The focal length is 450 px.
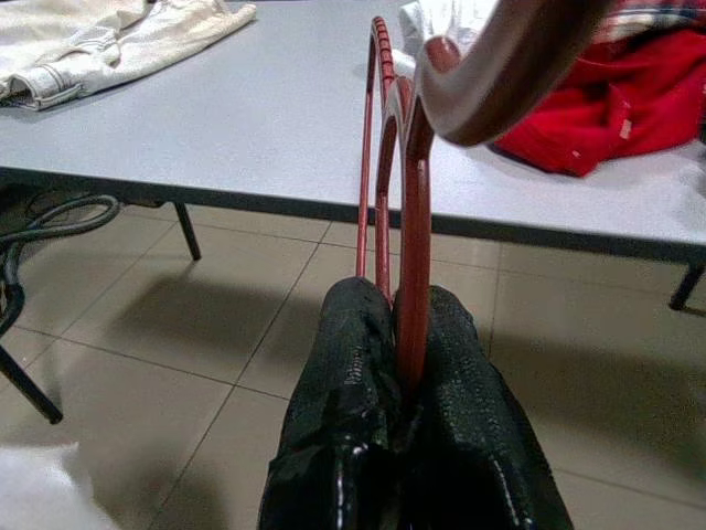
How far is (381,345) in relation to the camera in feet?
0.23

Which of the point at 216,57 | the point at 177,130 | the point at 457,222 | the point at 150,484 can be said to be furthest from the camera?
the point at 150,484

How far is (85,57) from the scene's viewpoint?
0.53m

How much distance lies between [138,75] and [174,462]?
0.75m

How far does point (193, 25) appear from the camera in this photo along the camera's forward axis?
0.69 metres

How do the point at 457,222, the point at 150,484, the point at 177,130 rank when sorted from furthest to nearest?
the point at 150,484
the point at 177,130
the point at 457,222

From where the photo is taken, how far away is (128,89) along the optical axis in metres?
0.51

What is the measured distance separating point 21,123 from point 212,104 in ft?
0.62

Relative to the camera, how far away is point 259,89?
480 mm

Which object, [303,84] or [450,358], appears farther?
[303,84]

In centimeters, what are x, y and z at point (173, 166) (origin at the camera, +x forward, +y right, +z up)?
(35.2, -14.4, 7.6)

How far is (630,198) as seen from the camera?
0.923ft

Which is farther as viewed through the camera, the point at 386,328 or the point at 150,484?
the point at 150,484

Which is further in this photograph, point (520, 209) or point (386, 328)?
point (520, 209)

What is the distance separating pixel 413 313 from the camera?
66 mm

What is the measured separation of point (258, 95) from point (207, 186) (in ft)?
0.62

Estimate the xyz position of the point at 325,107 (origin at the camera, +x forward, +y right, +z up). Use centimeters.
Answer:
(42.8, -2.8, 14.8)

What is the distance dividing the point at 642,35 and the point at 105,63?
1.786ft

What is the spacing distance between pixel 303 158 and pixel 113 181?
0.15m

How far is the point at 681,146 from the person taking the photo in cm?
32.3

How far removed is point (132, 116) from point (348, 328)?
0.46 m

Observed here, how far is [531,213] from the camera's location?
0.901 feet

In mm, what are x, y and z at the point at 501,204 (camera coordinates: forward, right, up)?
(283, 92, 36)
